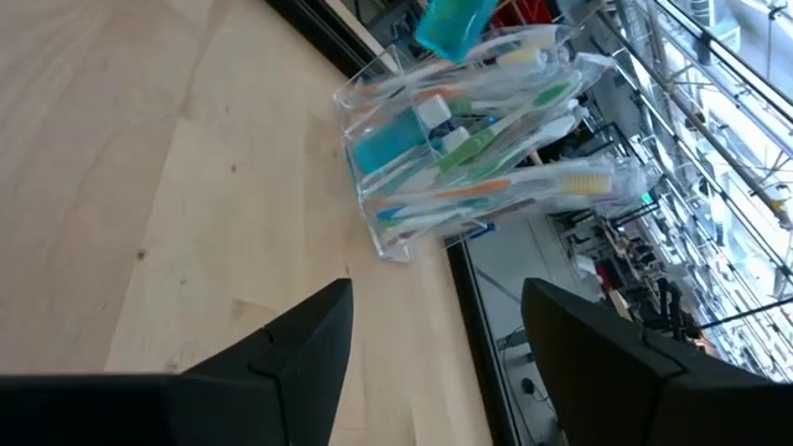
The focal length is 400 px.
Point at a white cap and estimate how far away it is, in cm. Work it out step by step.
Position in the image: (434, 112)
Edges: (420, 120), (446, 104)
Span in pixels = √((446 − 420)² + (120 − 104)²) = 31 px
Physical span ≈ 2.4 cm
Depth = focal length × physical span ÷ span in pixels = 400 × 2.4 ÷ 31 = 31.0 cm
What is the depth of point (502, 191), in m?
0.31
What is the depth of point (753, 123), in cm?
366.3
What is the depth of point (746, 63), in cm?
360.8
